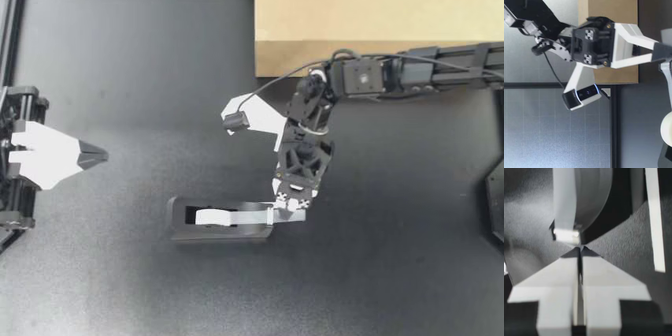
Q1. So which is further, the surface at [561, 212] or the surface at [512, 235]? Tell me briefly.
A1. The surface at [512, 235], by depth.

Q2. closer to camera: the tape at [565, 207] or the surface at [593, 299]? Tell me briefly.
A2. The surface at [593, 299] is the nearer one.

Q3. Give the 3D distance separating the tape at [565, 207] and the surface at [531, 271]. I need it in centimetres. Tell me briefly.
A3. Close to 22.7 centimeters.

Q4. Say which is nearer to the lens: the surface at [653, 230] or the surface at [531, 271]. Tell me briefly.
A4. Should be the surface at [653, 230].

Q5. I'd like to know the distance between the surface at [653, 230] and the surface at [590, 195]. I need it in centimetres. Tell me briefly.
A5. Somewhere around 6.8 centimeters.

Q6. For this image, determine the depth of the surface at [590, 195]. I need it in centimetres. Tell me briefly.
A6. About 14.1 centimeters.

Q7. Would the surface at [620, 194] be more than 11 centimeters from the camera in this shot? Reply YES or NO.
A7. YES

